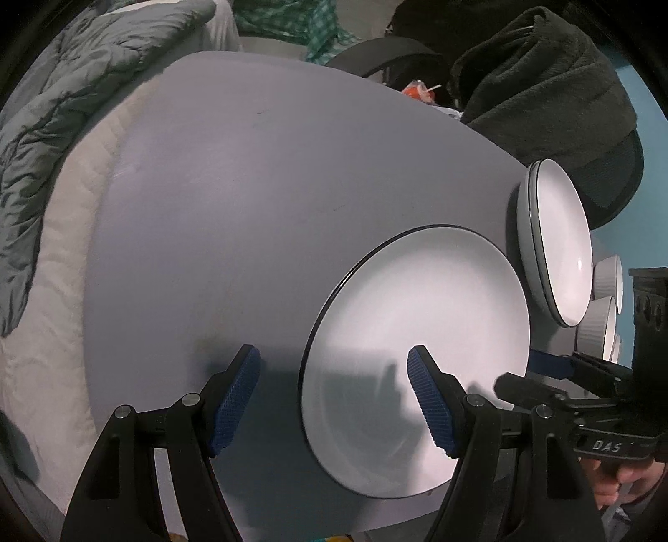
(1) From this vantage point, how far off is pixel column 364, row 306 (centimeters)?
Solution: 13.4 cm or so.
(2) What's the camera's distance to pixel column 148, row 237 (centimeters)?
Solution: 11.3 cm.
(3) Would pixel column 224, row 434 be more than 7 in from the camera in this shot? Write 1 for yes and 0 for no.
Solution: 0
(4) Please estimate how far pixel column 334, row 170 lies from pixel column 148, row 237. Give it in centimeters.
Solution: ~11.5 cm
